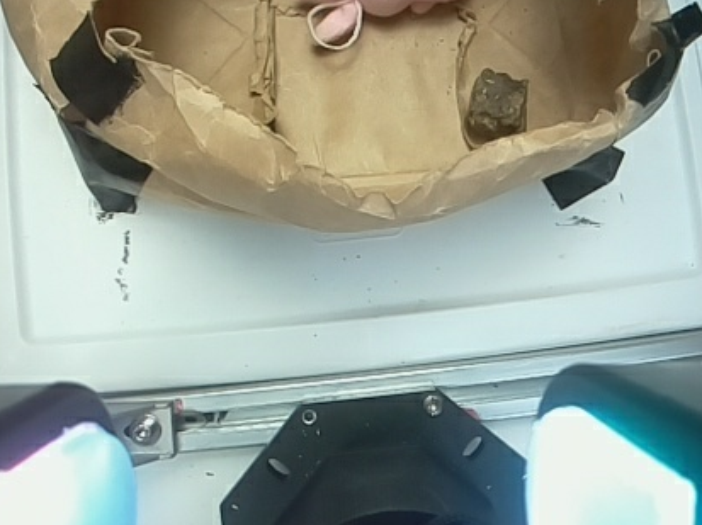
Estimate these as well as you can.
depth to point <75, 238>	0.29 m
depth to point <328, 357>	0.29 m
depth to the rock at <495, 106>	0.28 m
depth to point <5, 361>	0.28 m
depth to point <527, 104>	0.30 m
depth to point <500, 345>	0.30 m
